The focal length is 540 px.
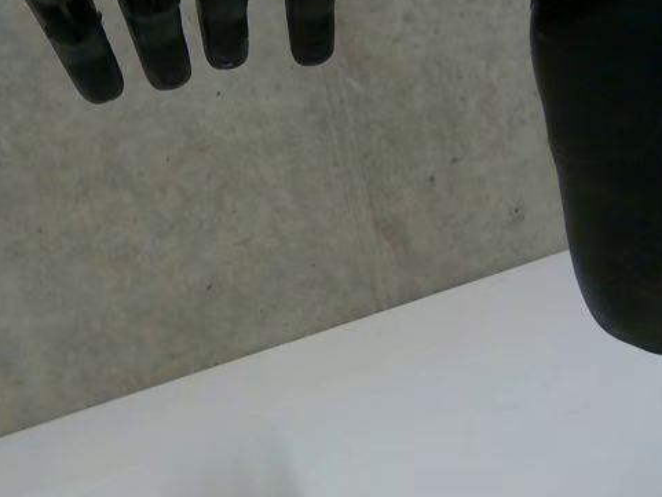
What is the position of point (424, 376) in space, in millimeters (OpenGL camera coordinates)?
(95, -130, -554)

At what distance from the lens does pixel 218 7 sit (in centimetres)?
13.8

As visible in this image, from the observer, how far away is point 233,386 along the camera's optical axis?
61.8cm

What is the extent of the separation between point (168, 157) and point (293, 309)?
0.240 m

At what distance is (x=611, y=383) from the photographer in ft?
1.588

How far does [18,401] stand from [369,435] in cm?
42.7

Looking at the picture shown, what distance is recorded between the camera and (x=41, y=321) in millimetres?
619

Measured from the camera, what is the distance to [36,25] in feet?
1.827

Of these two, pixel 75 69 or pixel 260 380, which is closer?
pixel 75 69

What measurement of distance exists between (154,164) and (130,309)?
17.4cm

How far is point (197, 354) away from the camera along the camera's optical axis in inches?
26.40

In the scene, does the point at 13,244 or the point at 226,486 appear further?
the point at 13,244

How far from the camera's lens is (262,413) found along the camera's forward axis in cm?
55.0

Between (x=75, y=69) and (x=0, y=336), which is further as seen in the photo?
(x=0, y=336)

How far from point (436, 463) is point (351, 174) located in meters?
0.360

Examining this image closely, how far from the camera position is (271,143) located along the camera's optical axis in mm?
641

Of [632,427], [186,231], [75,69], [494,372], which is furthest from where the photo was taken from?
[186,231]

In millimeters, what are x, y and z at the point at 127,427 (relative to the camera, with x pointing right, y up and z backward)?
(-219, -193, -581)

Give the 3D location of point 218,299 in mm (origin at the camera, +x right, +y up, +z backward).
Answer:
(-139, -62, -664)

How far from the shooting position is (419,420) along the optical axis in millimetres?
491

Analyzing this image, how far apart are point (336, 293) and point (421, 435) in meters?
0.262

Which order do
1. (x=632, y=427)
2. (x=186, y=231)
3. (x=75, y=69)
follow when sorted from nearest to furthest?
(x=75, y=69)
(x=632, y=427)
(x=186, y=231)

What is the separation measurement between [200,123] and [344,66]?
0.184 m
